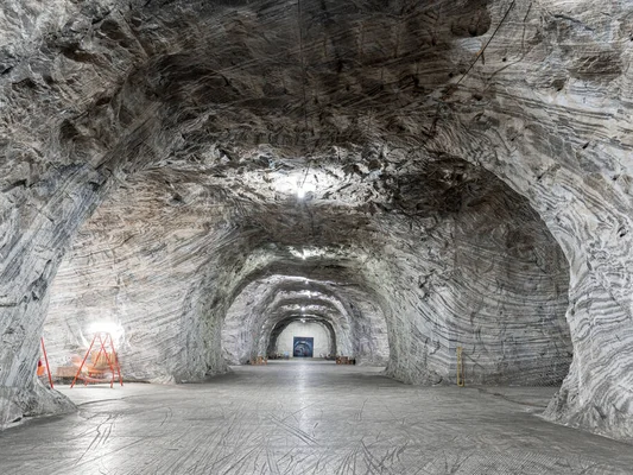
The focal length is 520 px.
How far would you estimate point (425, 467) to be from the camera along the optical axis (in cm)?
364

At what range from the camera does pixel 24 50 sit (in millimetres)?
4383

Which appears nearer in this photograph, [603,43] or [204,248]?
[603,43]

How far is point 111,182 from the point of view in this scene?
21.7ft

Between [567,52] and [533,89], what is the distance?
1.81 feet

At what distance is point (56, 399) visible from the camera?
629 centimetres

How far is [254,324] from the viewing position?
24.8 metres

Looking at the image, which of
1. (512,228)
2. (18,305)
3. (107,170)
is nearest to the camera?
(18,305)

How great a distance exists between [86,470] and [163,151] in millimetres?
4666

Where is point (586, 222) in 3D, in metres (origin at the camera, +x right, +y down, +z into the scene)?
(2.86, -0.16, 5.58)

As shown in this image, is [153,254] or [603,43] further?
[153,254]

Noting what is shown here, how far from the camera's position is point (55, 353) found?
37.9ft

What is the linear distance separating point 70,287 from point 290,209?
17.6 feet

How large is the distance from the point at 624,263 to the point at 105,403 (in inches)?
268

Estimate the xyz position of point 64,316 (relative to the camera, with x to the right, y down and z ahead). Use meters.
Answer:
(-5.67, 1.78, 11.68)

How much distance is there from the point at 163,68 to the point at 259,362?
71.6ft

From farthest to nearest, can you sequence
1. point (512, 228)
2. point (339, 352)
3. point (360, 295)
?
point (339, 352)
point (360, 295)
point (512, 228)

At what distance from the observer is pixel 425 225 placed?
1058 centimetres

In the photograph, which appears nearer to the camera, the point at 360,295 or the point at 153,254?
the point at 153,254

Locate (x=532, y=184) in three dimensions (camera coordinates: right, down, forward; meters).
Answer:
(2.58, -0.63, 6.27)

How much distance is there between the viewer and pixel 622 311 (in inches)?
207

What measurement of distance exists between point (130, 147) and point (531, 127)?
472cm

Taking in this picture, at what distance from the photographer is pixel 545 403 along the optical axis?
25.4 feet
